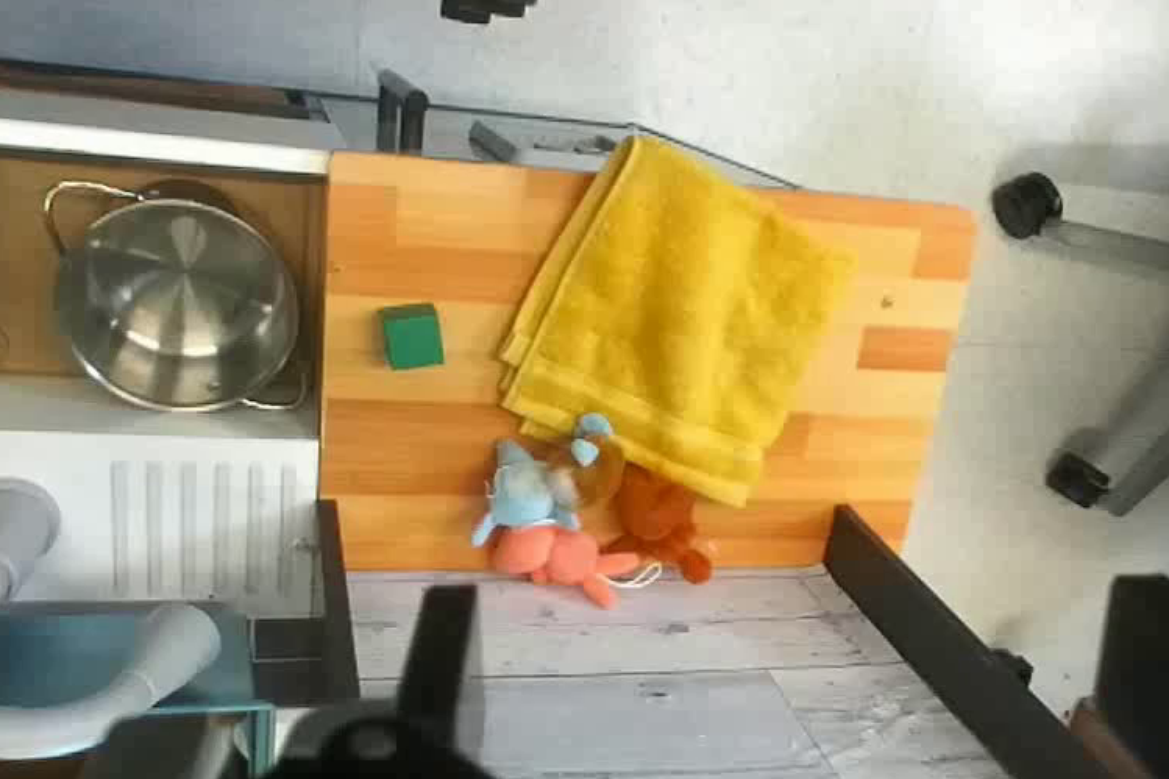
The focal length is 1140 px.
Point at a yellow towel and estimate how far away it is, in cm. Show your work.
Position in the image: (675, 313)
Edges: (543, 265), (796, 380)
Size in the image = √((796 − 543)² + (380 − 265)²) = 278 px
Actual size ≈ 16.5 cm
Distance = focal length × actual size / size in the image = 1140 × 16.5 / 278 = 67.7 cm
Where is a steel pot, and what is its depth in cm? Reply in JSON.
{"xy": [175, 292], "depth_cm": 65.8}
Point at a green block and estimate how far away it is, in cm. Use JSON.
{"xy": [411, 328], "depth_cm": 63.1}
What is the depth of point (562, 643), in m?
0.657
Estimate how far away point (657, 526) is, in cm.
69.5
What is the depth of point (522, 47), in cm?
113.6
